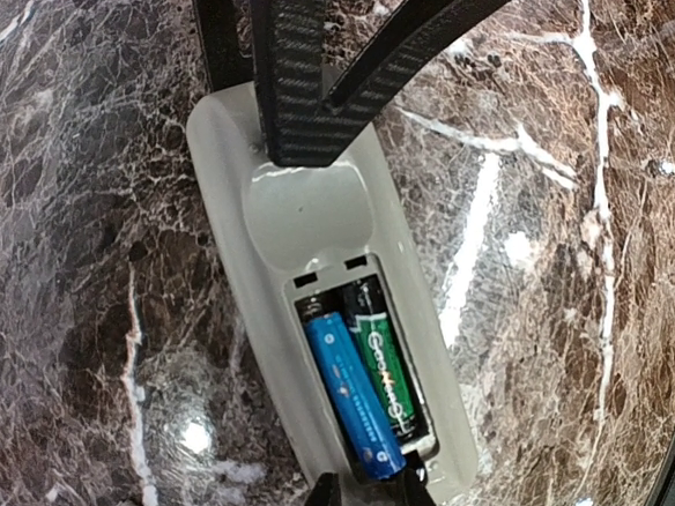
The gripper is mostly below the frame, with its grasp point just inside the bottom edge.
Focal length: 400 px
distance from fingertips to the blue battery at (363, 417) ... 2.1 centimetres
